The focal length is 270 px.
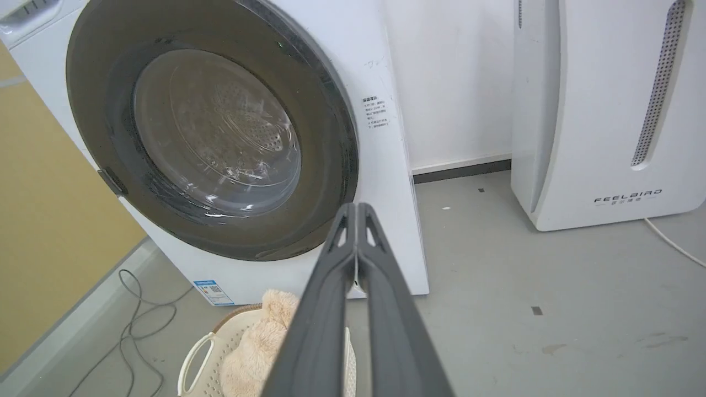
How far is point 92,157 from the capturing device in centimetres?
47.6

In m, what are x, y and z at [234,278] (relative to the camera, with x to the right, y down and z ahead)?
(-0.296, 0.209, 0.677)

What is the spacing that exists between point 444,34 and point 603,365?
0.825 meters

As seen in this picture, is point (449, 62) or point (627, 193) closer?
point (627, 193)

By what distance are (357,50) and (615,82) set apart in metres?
0.477

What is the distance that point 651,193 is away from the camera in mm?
587

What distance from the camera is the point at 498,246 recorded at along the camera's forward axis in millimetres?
716

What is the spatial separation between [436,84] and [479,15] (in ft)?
0.654

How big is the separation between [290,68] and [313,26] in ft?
0.204

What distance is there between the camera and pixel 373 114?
0.396m

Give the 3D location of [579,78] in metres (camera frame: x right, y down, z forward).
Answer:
(0.405, -0.209, 0.468)

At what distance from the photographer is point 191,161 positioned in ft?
1.734

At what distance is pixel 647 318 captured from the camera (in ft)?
1.573

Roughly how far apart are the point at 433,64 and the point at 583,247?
62.5cm

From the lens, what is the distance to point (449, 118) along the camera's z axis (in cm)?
88.4

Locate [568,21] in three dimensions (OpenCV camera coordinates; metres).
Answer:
(0.356, -0.286, 0.427)

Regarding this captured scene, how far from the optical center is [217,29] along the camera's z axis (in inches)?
13.01

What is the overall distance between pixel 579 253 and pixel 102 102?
1.011 m

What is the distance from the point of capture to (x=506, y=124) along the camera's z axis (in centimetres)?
87.1

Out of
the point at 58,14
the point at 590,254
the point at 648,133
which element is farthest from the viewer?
the point at 590,254

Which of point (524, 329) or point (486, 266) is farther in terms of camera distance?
point (486, 266)

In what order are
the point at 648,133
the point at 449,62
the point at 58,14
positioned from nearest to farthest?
the point at 58,14
the point at 648,133
the point at 449,62

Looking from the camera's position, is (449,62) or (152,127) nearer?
(152,127)
